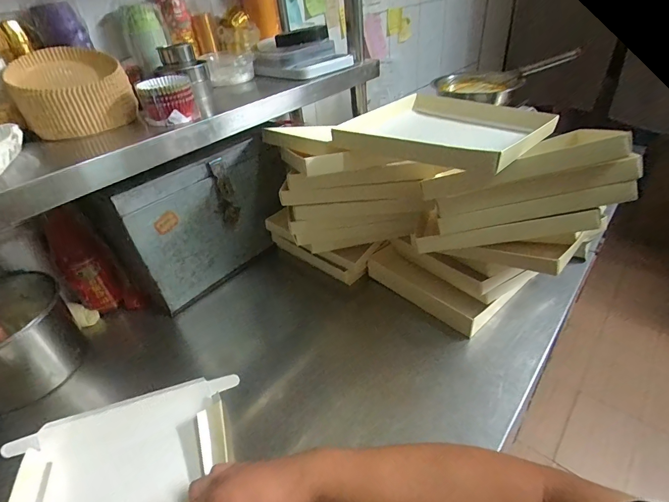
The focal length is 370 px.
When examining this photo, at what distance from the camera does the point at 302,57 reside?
0.720m

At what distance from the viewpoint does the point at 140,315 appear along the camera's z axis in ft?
2.407

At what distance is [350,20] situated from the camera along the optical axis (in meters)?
0.759

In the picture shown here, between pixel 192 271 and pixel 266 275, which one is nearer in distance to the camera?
pixel 192 271

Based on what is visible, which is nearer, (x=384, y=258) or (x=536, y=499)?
(x=536, y=499)

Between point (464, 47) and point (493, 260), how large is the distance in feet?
5.103

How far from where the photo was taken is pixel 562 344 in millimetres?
1322

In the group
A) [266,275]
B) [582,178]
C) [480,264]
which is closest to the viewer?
[582,178]

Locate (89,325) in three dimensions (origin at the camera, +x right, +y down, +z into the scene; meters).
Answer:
(-0.448, 0.137, 0.671)

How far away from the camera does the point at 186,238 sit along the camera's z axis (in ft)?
2.109

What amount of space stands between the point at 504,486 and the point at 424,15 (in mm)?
1494

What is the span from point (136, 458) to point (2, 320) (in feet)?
1.074

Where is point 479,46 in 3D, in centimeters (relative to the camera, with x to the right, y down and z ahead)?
(70.2, -99.2, 177.9)

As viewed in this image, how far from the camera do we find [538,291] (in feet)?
2.190

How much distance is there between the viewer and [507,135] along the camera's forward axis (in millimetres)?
541

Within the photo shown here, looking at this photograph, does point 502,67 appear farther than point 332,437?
Yes

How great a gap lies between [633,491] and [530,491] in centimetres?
122.5

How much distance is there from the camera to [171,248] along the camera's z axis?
24.91 inches

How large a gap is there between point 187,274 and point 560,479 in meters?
0.609

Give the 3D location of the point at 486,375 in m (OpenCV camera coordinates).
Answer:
(0.218, 0.179, 0.524)

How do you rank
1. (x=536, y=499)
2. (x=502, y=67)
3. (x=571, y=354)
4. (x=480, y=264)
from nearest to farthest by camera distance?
1. (x=536, y=499)
2. (x=480, y=264)
3. (x=571, y=354)
4. (x=502, y=67)

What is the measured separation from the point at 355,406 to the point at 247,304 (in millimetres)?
399

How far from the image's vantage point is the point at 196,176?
0.621 metres
